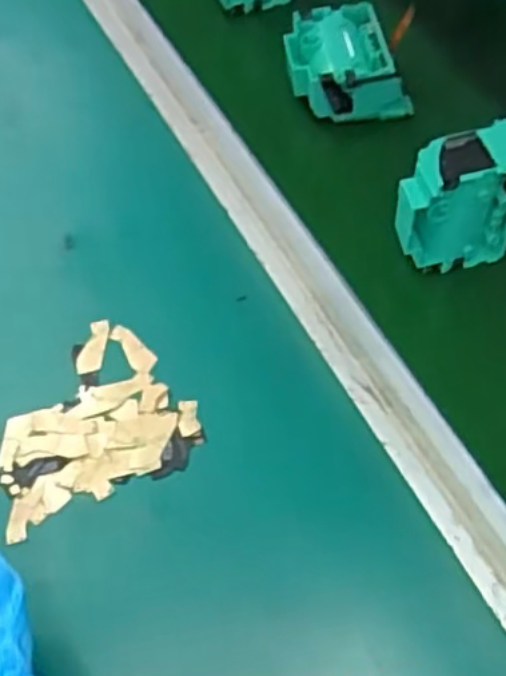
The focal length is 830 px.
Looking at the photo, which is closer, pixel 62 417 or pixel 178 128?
pixel 62 417

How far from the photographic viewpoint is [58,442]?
1.434ft

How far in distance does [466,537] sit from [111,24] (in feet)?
1.526

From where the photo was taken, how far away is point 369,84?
562 mm

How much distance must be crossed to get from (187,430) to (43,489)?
0.080 metres

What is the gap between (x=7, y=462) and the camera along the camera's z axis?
43.3 centimetres

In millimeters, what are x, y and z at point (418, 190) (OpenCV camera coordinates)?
(88, -77, 456)

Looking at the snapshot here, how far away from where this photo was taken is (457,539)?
15.61 inches

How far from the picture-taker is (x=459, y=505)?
0.408 m

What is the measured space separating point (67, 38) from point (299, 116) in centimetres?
19.1

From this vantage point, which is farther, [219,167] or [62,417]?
[219,167]

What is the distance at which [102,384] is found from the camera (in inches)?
18.32

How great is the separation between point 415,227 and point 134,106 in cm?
23.7

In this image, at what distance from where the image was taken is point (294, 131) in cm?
61.1

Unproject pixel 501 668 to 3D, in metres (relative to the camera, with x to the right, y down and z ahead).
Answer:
(0.113, 0.150, 0.366)

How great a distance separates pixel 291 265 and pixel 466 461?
16.0 centimetres

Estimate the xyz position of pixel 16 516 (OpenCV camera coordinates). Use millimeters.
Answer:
(-120, 91, 415)

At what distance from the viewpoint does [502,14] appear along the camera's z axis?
64.9 centimetres

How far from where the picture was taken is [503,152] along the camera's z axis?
0.454m

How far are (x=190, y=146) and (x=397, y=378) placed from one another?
22.7 centimetres
